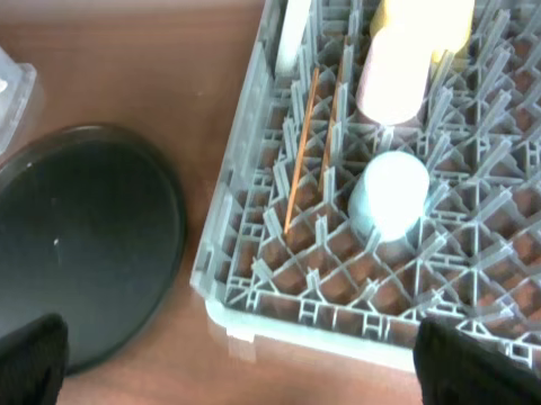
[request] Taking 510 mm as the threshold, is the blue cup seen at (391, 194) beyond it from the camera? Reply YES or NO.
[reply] NO.
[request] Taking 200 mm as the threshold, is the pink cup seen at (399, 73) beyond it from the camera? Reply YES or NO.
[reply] YES.
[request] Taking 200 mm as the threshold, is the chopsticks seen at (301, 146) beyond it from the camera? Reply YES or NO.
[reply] YES.
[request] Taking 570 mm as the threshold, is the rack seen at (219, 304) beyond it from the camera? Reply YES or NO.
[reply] NO.
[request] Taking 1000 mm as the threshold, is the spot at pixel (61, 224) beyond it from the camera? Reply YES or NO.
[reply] NO.
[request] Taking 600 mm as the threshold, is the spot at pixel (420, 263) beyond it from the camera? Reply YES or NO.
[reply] NO.
